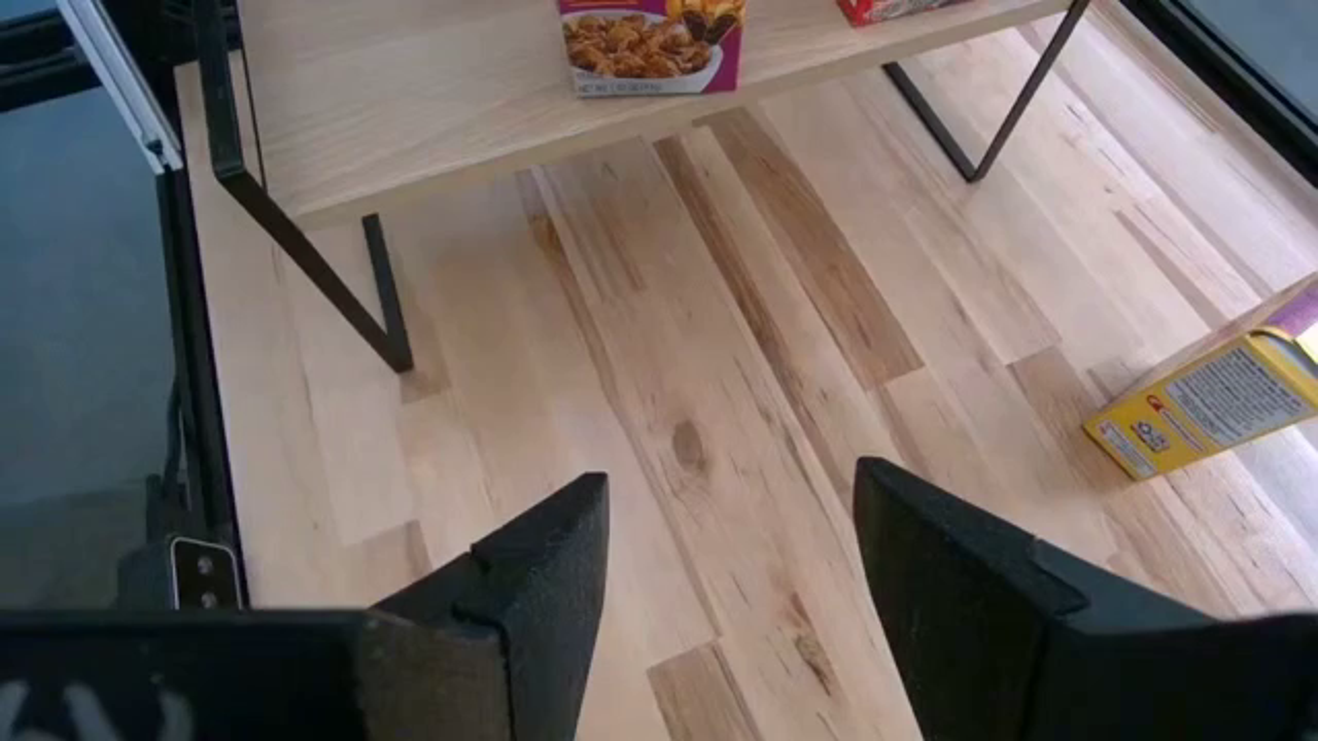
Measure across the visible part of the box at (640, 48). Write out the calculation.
Real span ≈ 7.3 cm
Edge pixels: (567, 48), (740, 48)
Span in pixels = 740 - 567 = 173 px
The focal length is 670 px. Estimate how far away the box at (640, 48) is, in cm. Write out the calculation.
Distance = focal length * real span / span in pixels = 670 * 7.3 / 173 = 28.3 cm
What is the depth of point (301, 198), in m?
0.281
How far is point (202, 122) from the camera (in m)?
0.505
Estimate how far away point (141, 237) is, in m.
0.459
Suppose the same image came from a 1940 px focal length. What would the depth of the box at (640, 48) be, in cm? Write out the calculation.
Distance = focal length * real span / span in pixels = 1940 * 7.3 / 173 = 81.9 cm
